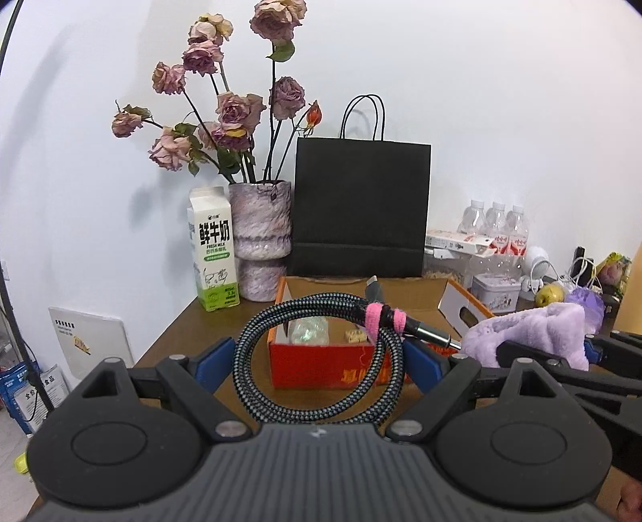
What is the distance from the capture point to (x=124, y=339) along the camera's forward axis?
803 mm

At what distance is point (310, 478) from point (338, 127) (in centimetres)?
65.6

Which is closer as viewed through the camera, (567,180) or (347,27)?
(347,27)

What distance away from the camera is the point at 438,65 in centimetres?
53.5

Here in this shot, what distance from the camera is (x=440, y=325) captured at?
1.710 ft

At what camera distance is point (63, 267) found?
74.6 cm

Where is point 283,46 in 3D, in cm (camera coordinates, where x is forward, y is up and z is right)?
(34.1, 31.6, -5.2)

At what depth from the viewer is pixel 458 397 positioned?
7.1 centimetres

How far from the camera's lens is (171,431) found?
0.173ft

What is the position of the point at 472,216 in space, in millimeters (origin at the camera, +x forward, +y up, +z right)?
(622, 118, 355)

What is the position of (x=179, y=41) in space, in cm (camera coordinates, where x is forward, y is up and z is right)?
(53.3, 57.4, -35.4)

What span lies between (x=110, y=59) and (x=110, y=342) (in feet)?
2.942

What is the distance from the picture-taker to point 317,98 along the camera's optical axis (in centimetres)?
58.3

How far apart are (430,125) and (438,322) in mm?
426

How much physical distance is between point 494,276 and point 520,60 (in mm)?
577

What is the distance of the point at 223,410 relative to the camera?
6.6 centimetres

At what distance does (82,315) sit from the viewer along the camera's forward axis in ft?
2.586

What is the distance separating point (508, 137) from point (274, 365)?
2.338ft

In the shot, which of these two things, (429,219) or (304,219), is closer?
(304,219)

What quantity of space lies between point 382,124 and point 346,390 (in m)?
0.521
